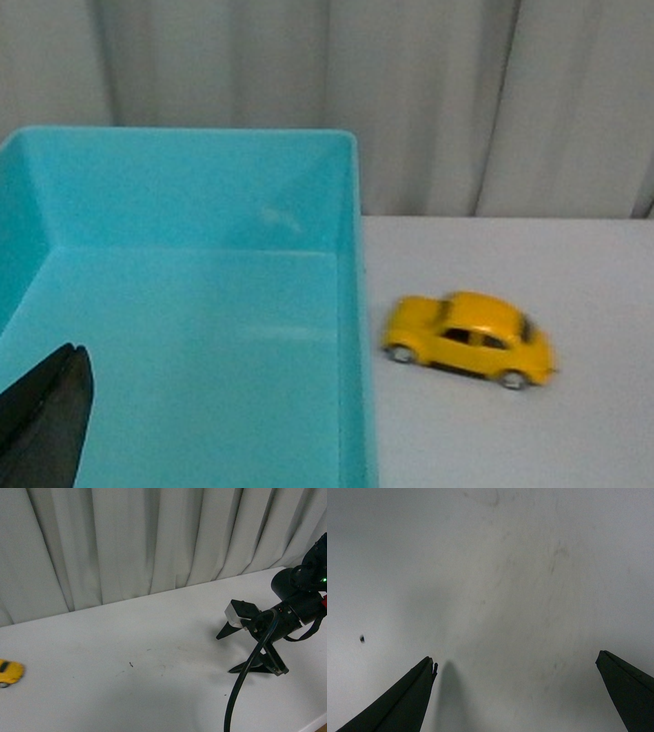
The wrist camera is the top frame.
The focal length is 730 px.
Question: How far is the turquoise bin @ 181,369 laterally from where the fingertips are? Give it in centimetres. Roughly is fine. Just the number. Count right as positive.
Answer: -9

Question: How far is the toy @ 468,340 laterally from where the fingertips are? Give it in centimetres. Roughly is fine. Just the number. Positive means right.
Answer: 9

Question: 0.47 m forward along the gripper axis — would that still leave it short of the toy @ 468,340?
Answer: nope

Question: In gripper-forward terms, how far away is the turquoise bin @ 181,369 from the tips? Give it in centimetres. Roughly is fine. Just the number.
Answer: 26

